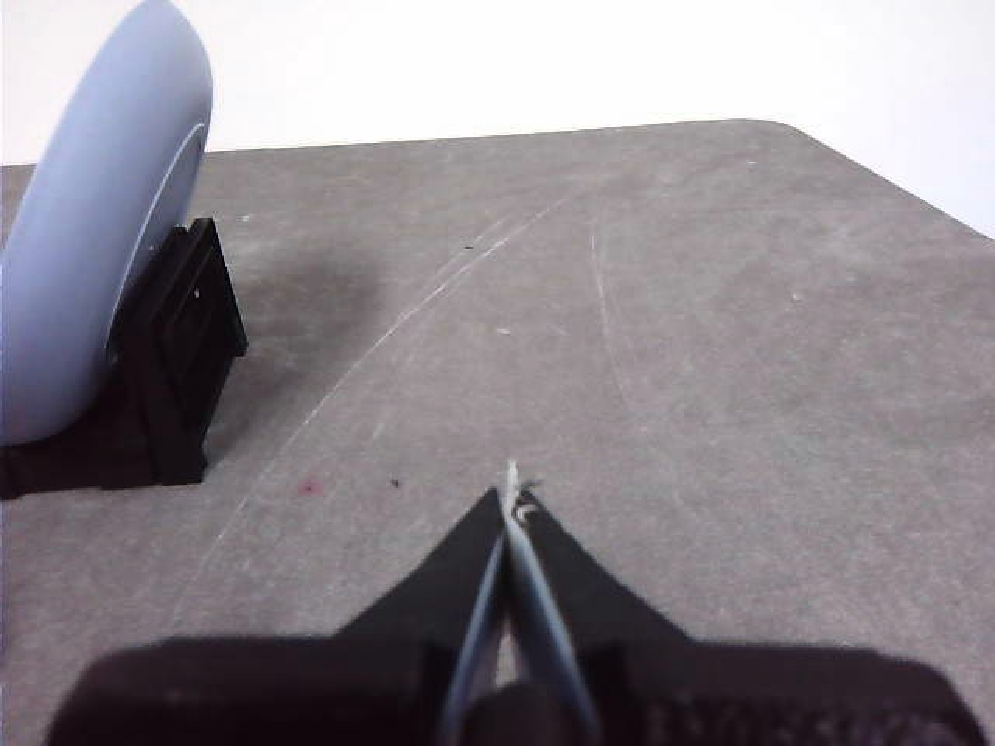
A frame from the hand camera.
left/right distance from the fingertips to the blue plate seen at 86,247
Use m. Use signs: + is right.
-0.139
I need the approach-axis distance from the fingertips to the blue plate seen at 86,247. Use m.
0.117
